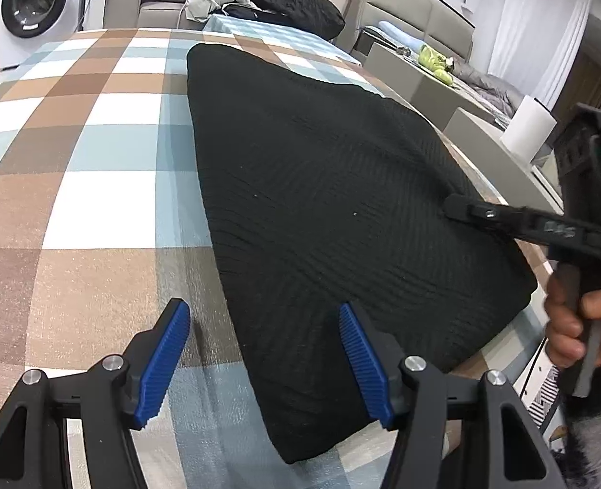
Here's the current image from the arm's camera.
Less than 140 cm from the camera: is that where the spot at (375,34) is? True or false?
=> False
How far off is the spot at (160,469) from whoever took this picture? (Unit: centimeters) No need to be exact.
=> From the lens, the spot at (160,469) is about 9 cm away.
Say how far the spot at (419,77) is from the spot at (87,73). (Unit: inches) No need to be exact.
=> In the real scene, the spot at (419,77) and the spot at (87,73) are separated by 38 in, point to point.
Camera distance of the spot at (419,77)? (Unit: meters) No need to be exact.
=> The camera is separated from the spot at (419,77) by 0.84 m.
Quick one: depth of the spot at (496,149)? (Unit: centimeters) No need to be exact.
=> Looking through the camera, the spot at (496,149) is about 51 cm away.
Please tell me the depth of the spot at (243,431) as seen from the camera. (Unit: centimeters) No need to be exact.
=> Seen from the camera, the spot at (243,431) lies at a depth of 11 cm.
